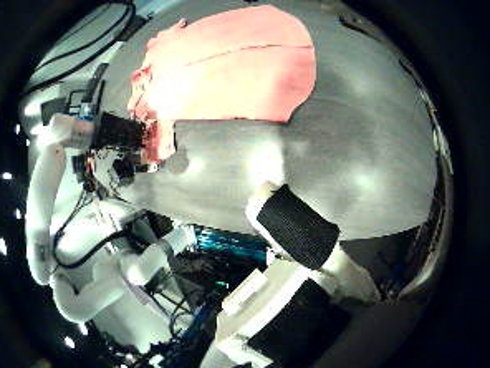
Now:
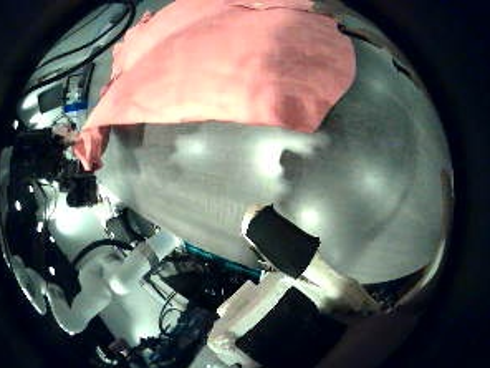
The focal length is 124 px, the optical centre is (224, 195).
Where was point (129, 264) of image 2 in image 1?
[148, 255]
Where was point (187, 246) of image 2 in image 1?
[199, 241]
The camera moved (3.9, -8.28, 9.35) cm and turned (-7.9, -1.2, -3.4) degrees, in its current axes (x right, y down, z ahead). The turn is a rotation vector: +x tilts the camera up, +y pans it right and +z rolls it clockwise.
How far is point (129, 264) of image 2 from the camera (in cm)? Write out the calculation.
In image 1: (148, 255)
Lens distortion: too large to triangulate
Depth by eye ~ 31.7 cm
